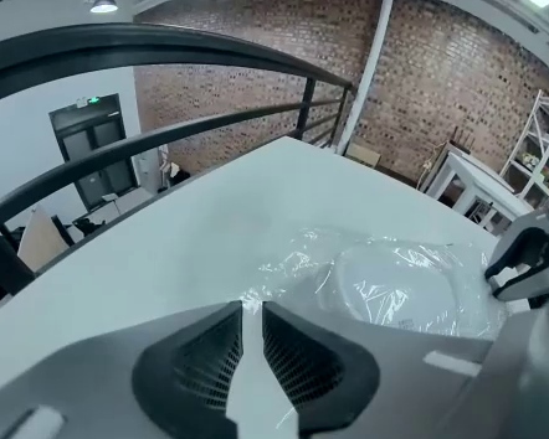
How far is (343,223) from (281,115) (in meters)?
3.05

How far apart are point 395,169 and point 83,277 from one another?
3.05 metres

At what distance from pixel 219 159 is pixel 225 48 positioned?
3839 millimetres

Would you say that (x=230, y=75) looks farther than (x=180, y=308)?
Yes

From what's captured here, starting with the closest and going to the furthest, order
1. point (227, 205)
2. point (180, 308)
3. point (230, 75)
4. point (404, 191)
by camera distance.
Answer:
point (180, 308) < point (227, 205) < point (404, 191) < point (230, 75)

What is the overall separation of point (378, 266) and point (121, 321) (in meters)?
0.25

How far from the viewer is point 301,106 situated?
993 millimetres

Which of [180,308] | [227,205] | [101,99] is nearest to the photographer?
[180,308]

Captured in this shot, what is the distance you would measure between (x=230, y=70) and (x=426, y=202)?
3630 mm

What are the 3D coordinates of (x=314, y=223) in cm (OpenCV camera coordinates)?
(4.9, 0.5, 22.9)

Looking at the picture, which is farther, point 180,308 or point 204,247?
point 204,247

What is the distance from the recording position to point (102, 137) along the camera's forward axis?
3.95 metres

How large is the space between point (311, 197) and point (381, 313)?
0.17 m

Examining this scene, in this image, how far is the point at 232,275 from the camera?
0.16 meters

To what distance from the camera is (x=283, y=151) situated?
370mm

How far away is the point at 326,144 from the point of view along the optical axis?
96.07 inches

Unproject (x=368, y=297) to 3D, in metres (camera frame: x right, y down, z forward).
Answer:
(0.091, 0.075, 0.168)

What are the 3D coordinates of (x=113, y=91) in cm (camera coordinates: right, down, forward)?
(-438.7, -357.7, 343.9)

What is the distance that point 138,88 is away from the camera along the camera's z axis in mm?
3885

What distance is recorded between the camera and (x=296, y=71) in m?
0.72

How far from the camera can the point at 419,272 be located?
0.20 meters

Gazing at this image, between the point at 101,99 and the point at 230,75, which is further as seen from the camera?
the point at 101,99

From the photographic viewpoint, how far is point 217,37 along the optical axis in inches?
12.27
